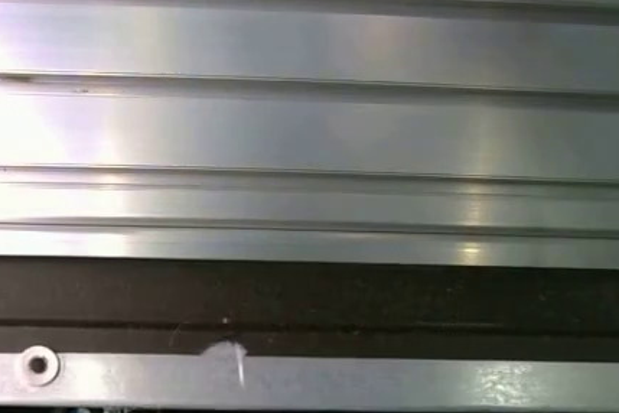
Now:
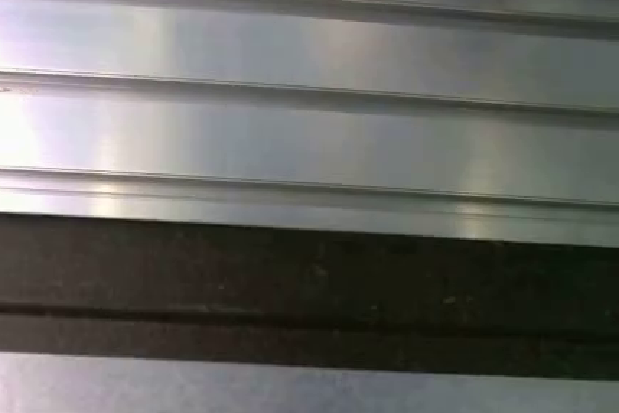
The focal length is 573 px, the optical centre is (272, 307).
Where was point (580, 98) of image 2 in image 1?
out of view
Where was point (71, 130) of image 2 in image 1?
[149, 129]
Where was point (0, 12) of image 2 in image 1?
[77, 18]
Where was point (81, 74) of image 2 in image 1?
[156, 75]
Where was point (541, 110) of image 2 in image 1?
[583, 97]
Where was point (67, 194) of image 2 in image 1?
[147, 188]
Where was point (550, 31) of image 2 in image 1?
[591, 20]
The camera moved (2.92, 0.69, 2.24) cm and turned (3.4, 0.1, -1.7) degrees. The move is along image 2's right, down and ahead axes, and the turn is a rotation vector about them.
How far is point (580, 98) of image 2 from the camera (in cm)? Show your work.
In image 1: out of view, so can't triangulate
Depth ≈ 23.4 cm
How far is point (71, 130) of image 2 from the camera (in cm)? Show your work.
In image 1: (149, 129)
Lens distortion: small
Without the rotation = (149, 129) rotated by (-3.4, -0.1, 1.7) degrees = (155, 162)
Disparity in x = 155 − 71 = 84 px
Pixels from centre = 155 − 272 = -117 px
Depth = (focal length × move right − pixels from centre × move ahead) ÷ disparity = (573 × 2.92 − (-117) × 2.24) ÷ 84 = (1673.16 − (-262.08)) ÷ 84 = 1935.24 ÷ 84 = 23.0 cm
